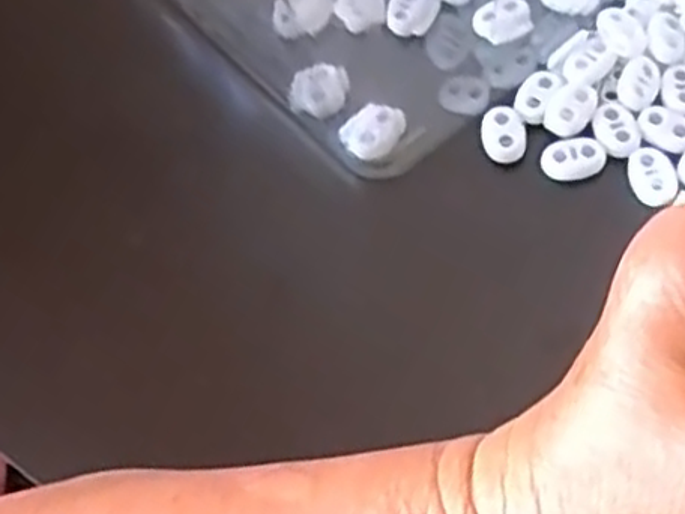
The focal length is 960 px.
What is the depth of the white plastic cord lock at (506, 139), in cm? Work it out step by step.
Endpoints: (503, 105), (503, 165)
Physical size: about 2.1 cm
Size in the image = 165 - 105 = 60 px
Depth = focal length * physical size / size in the image = 960 * 2.1 / 60 = 33.6 cm
